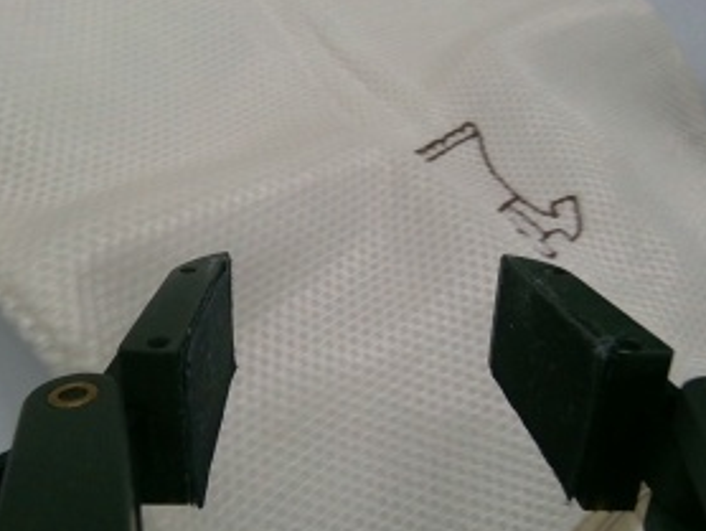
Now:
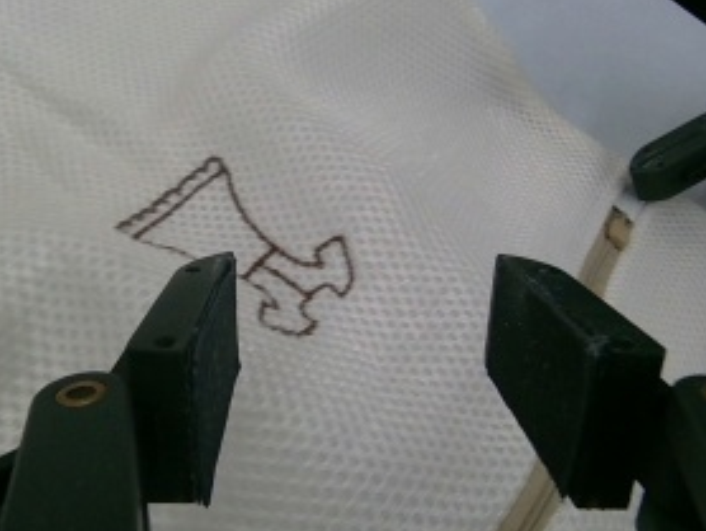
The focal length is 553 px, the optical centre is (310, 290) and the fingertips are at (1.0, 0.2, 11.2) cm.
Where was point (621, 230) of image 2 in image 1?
out of view
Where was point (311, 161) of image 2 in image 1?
[550, 136]
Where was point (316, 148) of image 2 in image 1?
[553, 127]
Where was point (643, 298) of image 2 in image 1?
out of view
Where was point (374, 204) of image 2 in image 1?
[602, 176]
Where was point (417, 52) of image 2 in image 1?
[620, 76]
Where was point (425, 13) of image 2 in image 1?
[631, 45]
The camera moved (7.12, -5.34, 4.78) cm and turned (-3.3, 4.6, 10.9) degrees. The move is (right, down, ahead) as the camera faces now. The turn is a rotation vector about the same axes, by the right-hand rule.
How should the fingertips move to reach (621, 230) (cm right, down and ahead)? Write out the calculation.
Same point in image 1: out of view, so can't triangulate
Depth by eye: about 26.6 cm
Right of the camera = (x - centre x) * depth / focal length = (621 - 310) * 26.6 / 553 = 15.0 cm
Down from the camera = (y - centre y) * depth / focal length = (230 - 290) * 26.6 / 553 = -2.9 cm
Offset = (right, down, depth) - fingertips = (15.0, -2.9, 26.6) - (1.0, 0.2, 11.2) = (14.0, -3.1, 15.4) cm
Would the fingertips close on that exact spot? no
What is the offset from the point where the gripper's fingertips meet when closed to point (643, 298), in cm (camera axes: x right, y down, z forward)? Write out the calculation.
Same point in image 1: out of view, so can't triangulate
Depth by eye: about 25.1 cm
Right of the camera: about 15.3 cm
Down from the camera: about 0.4 cm
Offset = (right, down, depth) - fingertips = (15.3, 0.4, 25.1) - (1.0, 0.2, 11.2) = (14.3, 0.2, 13.9) cm
Would the fingertips close on that exact spot? no
